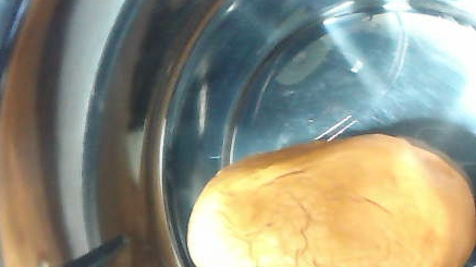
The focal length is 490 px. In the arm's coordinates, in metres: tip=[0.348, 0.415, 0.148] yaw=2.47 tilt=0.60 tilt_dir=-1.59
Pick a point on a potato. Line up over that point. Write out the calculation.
Potato: at (332, 222)
Where the gripper would land: (322, 248)
Offset right in the picture ≈ 0.003 m
Offset up in the picture ≈ 0.006 m
Picture right, in the arm's axes = (cos(yaw), sin(yaw)) = (cos(2.47), sin(2.47)) = (-0.783, 0.622)
Picture up, in the arm's axes = (-sin(yaw), cos(yaw)) = (-0.622, -0.783)
Move = offset right · picture right + offset up · picture up = 0.003 · (-0.783, 0.622) + 0.006 · (-0.622, -0.783) = (-0.006, -0.003) m
New position = tip + move = (0.348, 0.415) + (-0.006, -0.003) = (0.342, 0.412) m
Distance to move = √((-0.006)² + (-0.003)²) = 0.007 m
Lined up to begin with (within 0.02 m)? 0.007 < 0.02, so yes
